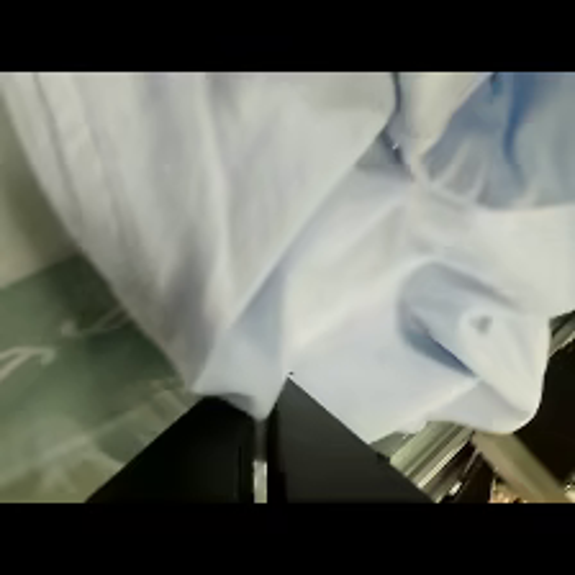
Query: Estimate the true distance between the point at (62, 324) and the point at (62, 304). Answer in cm.
Result: 0.5 cm.
Query: What's the length of the vector from the point at (37, 342) to the point at (19, 381), in cm?
Result: 0.9 cm.
Query: I want to know how far the point at (37, 342) is from the camera. Answer in cm.
Result: 11.5 cm.
